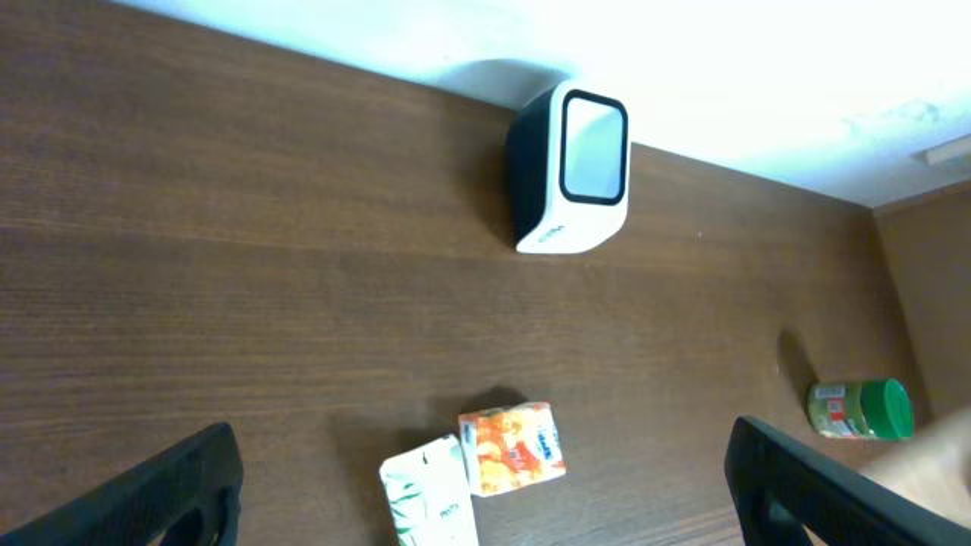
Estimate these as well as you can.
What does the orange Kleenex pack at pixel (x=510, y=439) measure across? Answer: 2.1 inches
